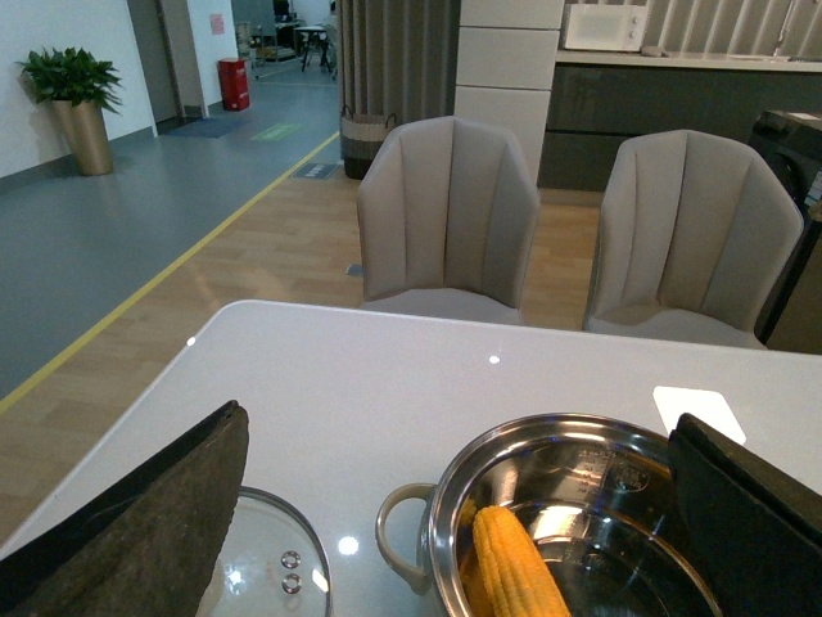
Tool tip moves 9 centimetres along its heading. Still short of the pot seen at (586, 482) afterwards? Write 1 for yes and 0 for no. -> 1
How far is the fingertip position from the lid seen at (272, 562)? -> The fingertips are 43.4 centimetres from the lid seen at (272, 562).
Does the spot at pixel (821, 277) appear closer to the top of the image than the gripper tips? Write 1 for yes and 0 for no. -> 1.
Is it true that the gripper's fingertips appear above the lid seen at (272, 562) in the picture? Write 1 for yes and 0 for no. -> 1.
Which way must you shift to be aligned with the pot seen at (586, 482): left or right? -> That's right.
